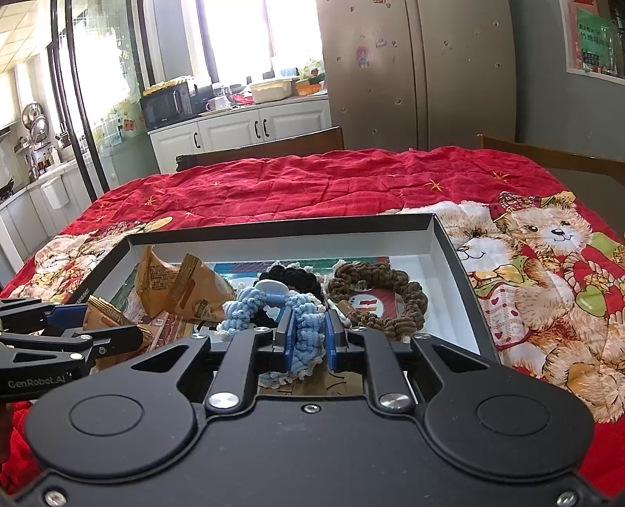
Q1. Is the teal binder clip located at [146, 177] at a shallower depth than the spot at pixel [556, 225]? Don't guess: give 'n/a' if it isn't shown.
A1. n/a

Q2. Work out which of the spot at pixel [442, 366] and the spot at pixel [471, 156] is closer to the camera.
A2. Pretty sure it's the spot at pixel [442, 366].

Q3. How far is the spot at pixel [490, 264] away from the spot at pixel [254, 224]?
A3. I get 21.4 cm.

